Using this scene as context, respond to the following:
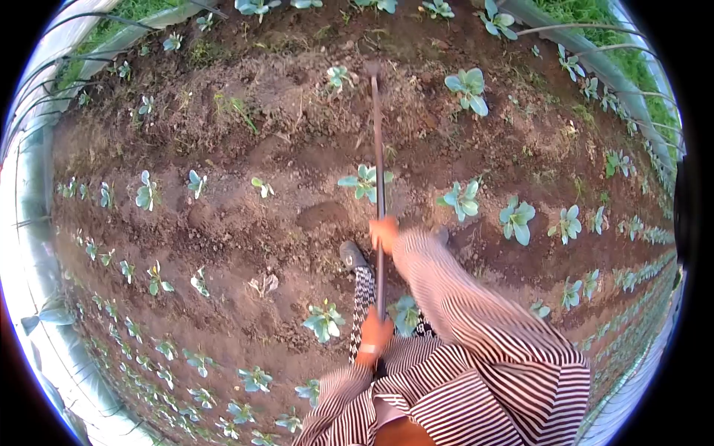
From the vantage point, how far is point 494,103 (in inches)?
38.62

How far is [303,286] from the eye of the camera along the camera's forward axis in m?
1.171

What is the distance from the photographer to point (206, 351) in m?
1.237

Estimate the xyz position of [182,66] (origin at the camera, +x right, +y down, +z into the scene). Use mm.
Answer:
(-1096, -989, 1006)

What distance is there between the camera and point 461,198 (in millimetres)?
976

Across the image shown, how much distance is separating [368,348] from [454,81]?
1.149 meters

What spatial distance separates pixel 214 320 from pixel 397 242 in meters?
1.424

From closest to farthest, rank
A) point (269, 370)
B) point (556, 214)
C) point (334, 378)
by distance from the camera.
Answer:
point (334, 378)
point (556, 214)
point (269, 370)

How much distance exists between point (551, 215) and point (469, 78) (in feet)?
3.059

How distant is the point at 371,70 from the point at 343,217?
76.8 cm

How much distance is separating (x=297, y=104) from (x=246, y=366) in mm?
1645

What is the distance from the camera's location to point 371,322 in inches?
18.63

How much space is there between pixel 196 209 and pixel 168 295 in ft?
2.535

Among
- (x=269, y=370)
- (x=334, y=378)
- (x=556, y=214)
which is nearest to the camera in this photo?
(x=334, y=378)

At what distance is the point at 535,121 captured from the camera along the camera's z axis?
90.7 cm

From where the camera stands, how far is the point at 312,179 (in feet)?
3.658

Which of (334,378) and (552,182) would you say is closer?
(334,378)

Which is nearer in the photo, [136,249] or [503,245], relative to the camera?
[503,245]

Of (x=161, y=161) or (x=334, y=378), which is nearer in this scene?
(x=334, y=378)

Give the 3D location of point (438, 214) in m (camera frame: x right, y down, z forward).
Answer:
(0.460, 0.011, 1.051)

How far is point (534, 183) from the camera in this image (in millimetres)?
1015

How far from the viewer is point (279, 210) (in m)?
1.116

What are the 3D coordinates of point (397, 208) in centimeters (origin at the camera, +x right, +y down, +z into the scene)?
(25.9, -2.0, 108.1)
